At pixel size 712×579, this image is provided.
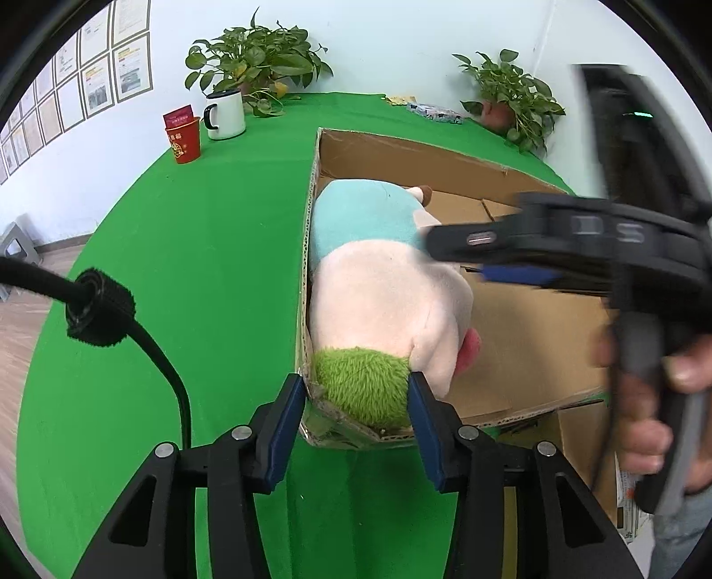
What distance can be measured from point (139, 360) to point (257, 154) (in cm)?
38.9

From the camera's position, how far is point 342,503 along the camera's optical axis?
0.145m

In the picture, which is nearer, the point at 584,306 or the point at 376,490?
the point at 376,490

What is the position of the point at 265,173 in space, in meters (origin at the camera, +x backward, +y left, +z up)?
(-0.359, 0.136, 0.203)

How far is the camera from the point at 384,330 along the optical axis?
0.404 ft

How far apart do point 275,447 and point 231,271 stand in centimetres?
21.0

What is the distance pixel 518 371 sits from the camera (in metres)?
0.210

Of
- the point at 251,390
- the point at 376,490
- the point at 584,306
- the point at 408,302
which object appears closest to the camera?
the point at 408,302

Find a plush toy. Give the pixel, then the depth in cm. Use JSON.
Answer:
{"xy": [383, 285], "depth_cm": 13.2}

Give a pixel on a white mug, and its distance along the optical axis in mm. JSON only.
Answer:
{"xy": [224, 114], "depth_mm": 408}

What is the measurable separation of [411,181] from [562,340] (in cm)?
29.2

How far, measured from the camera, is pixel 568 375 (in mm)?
212

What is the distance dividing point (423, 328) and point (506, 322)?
6.47 inches

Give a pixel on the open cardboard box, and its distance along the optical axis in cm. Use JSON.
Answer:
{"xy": [525, 339], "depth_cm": 23.1}

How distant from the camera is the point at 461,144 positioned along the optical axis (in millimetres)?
587

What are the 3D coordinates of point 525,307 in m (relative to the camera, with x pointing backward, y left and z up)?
(-0.255, -0.183, 0.002)

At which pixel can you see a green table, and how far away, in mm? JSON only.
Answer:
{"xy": [200, 267], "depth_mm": 240}

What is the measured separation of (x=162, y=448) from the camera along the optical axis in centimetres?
6.2

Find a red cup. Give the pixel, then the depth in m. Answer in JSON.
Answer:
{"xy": [182, 138], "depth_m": 0.345}

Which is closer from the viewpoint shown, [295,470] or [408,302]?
[408,302]

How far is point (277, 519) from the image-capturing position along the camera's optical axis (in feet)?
0.431

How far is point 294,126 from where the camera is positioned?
513 millimetres
